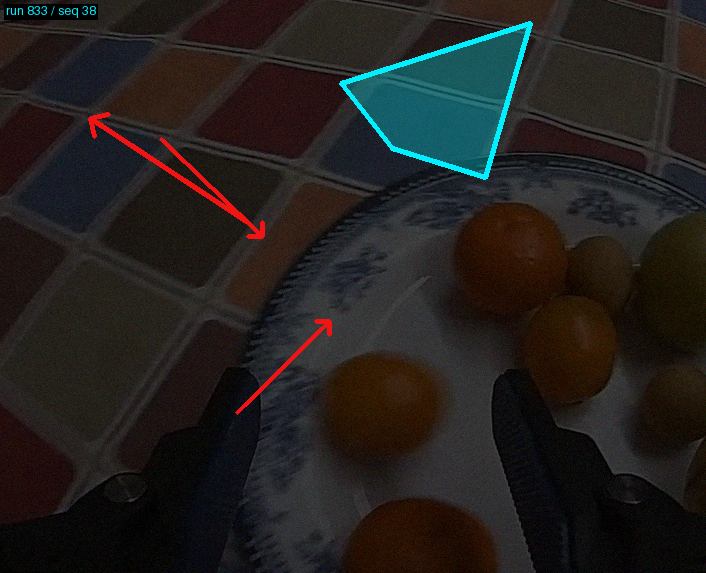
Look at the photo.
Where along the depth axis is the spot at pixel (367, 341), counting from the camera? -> 196 mm
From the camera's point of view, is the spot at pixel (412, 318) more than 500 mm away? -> No
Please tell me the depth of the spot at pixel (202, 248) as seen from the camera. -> 234 mm
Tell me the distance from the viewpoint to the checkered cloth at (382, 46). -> 302 mm
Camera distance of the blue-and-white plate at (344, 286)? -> 205 mm
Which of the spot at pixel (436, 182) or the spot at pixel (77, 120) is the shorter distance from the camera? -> The spot at pixel (436, 182)
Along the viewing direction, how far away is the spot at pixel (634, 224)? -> 206 mm
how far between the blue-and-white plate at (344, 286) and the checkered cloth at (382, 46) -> 169 mm
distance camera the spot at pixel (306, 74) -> 293 mm
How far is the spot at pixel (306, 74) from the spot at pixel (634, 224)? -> 188 mm
